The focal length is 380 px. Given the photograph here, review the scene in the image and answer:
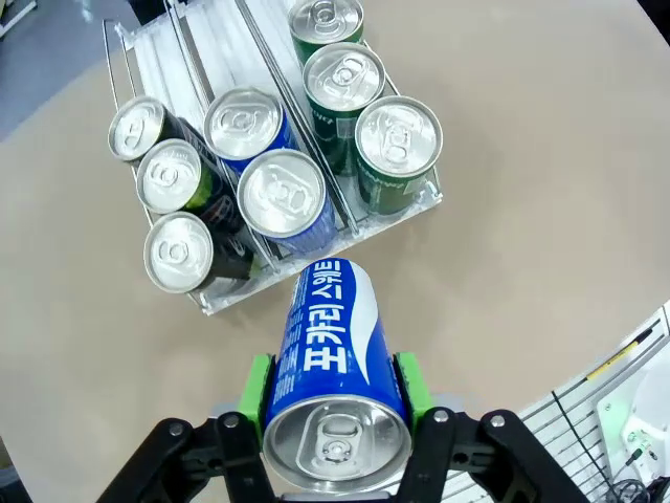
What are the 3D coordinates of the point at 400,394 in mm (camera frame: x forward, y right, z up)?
(124, 22, -49)

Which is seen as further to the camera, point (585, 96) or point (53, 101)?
point (53, 101)

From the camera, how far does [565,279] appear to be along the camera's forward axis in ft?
1.097

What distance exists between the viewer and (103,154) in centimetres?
37.8

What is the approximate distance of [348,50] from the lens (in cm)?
22.2

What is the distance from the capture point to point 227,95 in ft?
0.731

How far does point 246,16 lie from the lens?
1.243 feet

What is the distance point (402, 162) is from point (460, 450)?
16.0 cm

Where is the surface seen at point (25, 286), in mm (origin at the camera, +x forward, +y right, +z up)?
(370, -406, -43)

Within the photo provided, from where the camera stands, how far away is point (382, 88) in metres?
0.215

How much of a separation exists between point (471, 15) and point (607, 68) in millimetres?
194

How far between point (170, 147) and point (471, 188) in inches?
10.70

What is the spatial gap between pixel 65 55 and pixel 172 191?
2023 millimetres

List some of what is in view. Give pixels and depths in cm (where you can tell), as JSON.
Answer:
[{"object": "small clear three-lane wire-and-plastic dispenser", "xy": [215, 304]}, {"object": "slim blue-and-white aluminium drink can", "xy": [331, 367], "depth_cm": 11.7}, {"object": "tan desk", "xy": [525, 211], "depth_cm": 34.3}]

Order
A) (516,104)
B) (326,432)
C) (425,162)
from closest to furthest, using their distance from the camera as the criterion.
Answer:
1. (326,432)
2. (425,162)
3. (516,104)

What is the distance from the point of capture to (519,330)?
333 mm

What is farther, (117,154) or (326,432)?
(117,154)

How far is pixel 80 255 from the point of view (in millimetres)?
368
